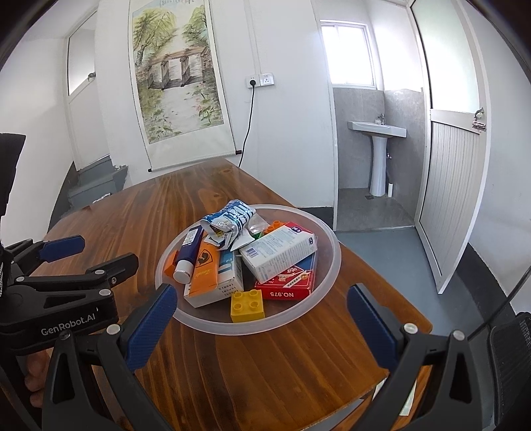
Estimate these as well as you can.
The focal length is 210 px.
Looking at the image, the crumpled blue-white wrapper is positioned relative to the yellow toy brick near (248,305) in this vertical direction: up.
Moving the white cap near (184,272) over to the red card box near (285,285) requires a horizontal shift in the frame to the right.
Taking the white box near (278,254) as reference, the white cap near (184,272) appears on the left side in the photo.
In this photo, the way the red card box near (285,285) must go, left or right, to reach the orange tube is left.
To get the white cap near (184,272) to the position of the yellow toy brick near (248,305), move it in camera terms 7cm to the right, 3cm down and 2cm back.
